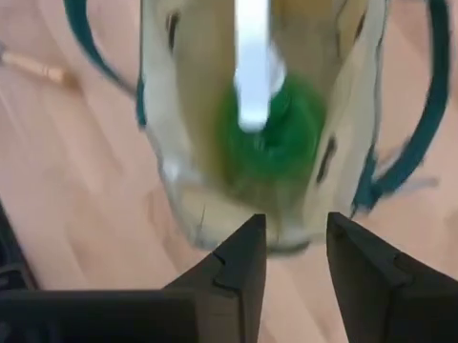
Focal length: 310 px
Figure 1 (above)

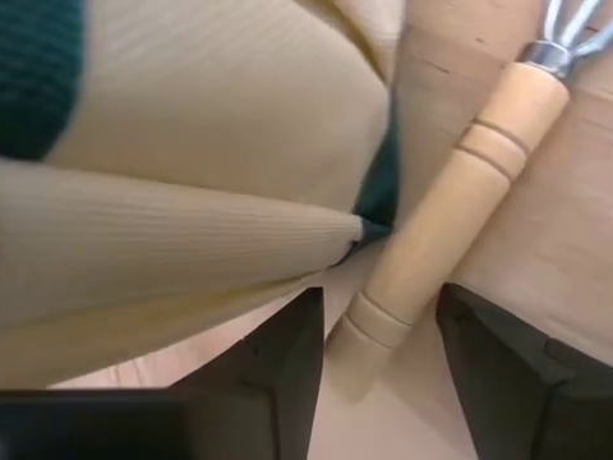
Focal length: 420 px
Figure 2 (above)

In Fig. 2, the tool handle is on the right.
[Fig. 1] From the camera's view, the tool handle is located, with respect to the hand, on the left.
